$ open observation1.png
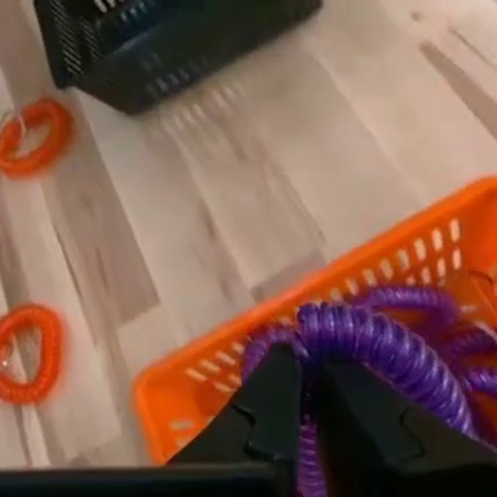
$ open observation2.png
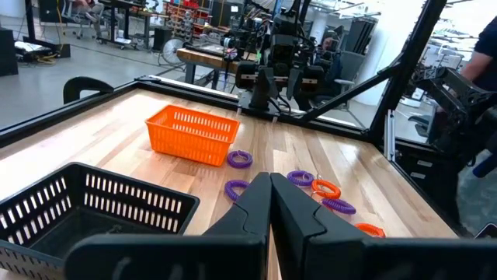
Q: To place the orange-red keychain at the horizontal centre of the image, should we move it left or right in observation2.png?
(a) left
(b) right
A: (a) left
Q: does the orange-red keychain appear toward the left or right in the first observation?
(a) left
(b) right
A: (a) left
